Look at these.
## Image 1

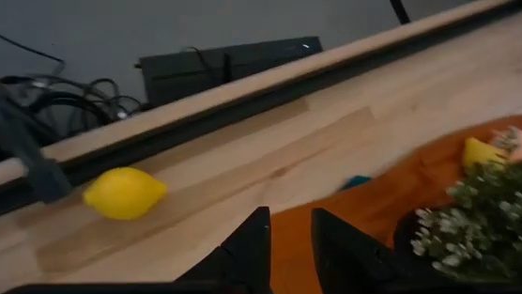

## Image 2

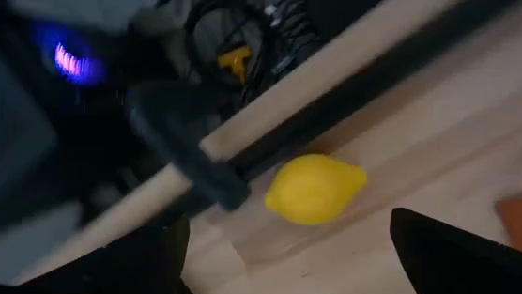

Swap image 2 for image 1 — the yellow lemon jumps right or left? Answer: left
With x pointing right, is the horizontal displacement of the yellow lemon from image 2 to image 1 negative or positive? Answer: negative
